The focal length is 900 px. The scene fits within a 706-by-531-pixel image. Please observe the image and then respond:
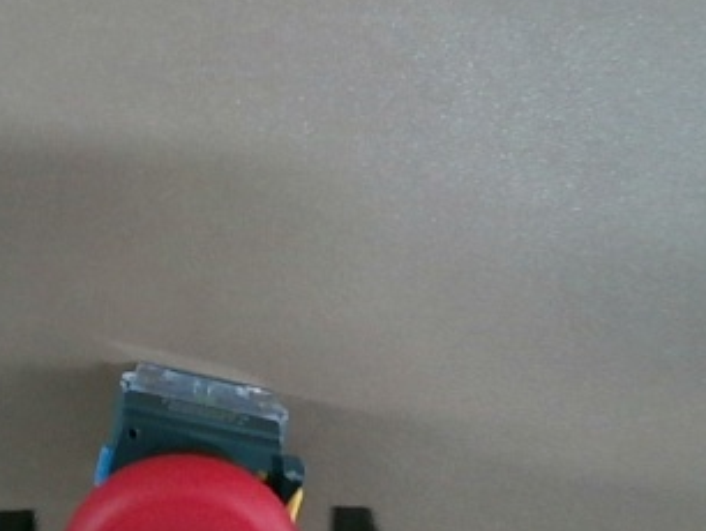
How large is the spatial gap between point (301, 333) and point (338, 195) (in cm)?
3.3

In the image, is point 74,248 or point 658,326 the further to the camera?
point 658,326

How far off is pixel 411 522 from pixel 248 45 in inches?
4.70

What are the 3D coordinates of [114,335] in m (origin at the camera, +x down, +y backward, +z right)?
(0.016, -0.203, -0.055)

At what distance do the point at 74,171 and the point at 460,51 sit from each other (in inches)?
3.61

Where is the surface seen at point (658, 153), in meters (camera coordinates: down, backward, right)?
(-0.026, -0.216, 0.070)

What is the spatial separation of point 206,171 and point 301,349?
0.047m

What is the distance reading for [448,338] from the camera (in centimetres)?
21.5

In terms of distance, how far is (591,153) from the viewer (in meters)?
0.214

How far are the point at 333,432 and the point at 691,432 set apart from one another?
86 mm

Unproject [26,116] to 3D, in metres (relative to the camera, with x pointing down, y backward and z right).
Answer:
(-0.034, -0.193, -0.074)

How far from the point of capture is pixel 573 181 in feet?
0.702

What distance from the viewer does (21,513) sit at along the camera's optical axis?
6.09 inches

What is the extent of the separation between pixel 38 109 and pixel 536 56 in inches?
4.49

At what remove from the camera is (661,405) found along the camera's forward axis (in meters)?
0.225

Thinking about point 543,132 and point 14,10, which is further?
point 543,132

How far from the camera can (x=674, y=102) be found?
0.705 ft

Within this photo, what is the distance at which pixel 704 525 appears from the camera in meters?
0.232

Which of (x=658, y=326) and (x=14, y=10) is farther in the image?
(x=658, y=326)

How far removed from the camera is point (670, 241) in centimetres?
22.0

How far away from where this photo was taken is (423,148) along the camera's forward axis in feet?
0.681
